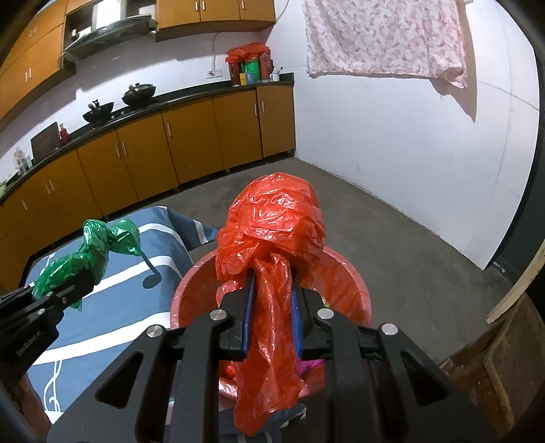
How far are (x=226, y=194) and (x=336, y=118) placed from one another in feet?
3.295

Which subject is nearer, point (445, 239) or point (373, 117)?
point (445, 239)

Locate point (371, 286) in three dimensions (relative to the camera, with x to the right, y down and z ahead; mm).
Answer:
(422, 275, 800)

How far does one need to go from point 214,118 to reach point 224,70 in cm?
77.8

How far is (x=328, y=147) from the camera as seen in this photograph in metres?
1.591

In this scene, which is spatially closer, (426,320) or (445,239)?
(426,320)

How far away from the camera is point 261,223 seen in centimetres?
11.0

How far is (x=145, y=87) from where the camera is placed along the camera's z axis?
1.183 metres

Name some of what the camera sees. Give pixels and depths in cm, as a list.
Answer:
- limp orange plastic bag (273, 232): 10.6 cm

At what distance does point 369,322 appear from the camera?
0.219 metres

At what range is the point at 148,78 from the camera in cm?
138.1

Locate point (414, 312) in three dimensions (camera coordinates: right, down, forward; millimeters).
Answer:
(579, 368, 652)

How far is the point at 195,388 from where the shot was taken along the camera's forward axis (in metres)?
0.040

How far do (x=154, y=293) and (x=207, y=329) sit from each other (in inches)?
10.67

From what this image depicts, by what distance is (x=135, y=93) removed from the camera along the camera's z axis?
1137 millimetres

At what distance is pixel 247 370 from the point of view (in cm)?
8.5

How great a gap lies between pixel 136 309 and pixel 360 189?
4.963ft

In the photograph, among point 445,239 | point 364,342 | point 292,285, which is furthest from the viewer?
point 445,239
